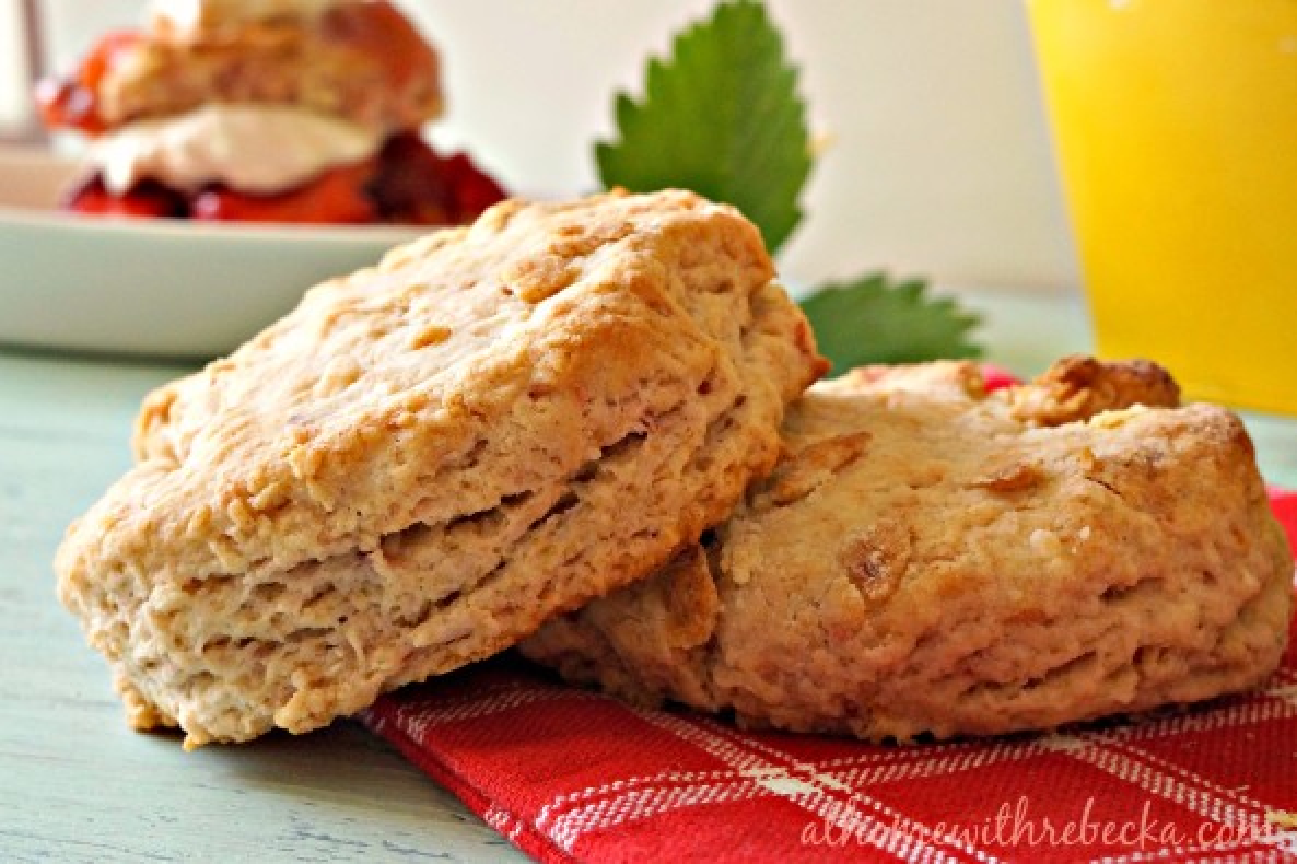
In this image, the depth of the point at [425, 178] is roughly 0.40 metres.
The distance between the lens and the green leaf at [889, 322] is 0.34 metres.
Along the camera's viewing axis, the sliced strawberry at [296, 202] is 0.39 metres out.
The whipped cream at [230, 149] appears at a camera distance of 0.39 metres.
Between the sliced strawberry at [296, 202] and the biscuit at [963, 567], the distance is 0.18 metres.
The camera depth at the biscuit at [963, 567] is 0.24 metres.
From the lens, the point at [270, 552] is about 0.23 metres away.
The distance from the camera to the point at [1013, 491] comes out to 0.24 metres.
